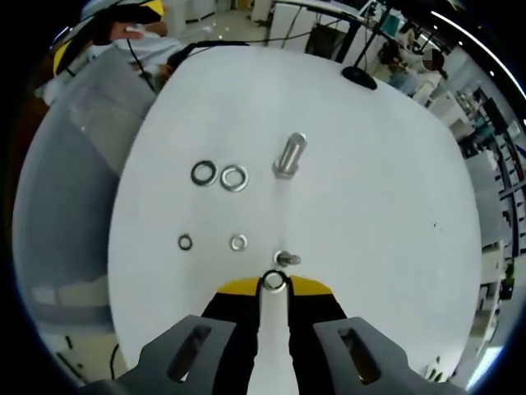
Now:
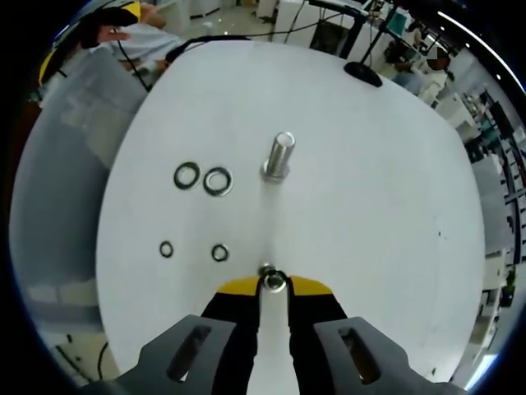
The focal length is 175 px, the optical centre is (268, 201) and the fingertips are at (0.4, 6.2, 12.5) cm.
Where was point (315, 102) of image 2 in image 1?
[316, 105]
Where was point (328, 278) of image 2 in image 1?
[328, 276]
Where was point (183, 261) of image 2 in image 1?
[200, 254]
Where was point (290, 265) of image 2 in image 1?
[300, 259]
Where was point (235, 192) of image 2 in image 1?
[250, 188]
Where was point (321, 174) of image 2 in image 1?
[326, 171]
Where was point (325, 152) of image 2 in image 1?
[329, 151]
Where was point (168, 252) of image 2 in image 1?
[187, 245]
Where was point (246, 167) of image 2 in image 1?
[258, 164]
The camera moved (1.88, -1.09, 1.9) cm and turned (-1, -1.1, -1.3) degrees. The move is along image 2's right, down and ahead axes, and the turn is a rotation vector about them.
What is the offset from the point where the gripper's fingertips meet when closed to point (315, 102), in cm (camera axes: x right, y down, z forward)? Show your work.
In image 1: (316, 105)
Lens distortion: too large to triangulate
Estimated depth ≈ 25.1 cm
Right of the camera ≈ 7.8 cm
Down from the camera ≈ -16.5 cm
Offset = (right, down, depth) − fingertips = (7.8, -16.5, 25.1) − (0.4, 6.2, 12.5) = (7.4, -22.7, 12.6) cm
Between the fingers? no
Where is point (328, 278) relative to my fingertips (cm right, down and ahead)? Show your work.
In image 1: (328, 276)
Lens distortion: too large to triangulate
Estimated depth ≈ 17.6 cm
Right of the camera ≈ 6.7 cm
Down from the camera ≈ 8.7 cm
Offset = (right, down, depth) − fingertips = (6.7, 8.7, 17.6) − (0.4, 6.2, 12.5) = (6.3, 2.5, 5.1) cm
Between the fingers? no
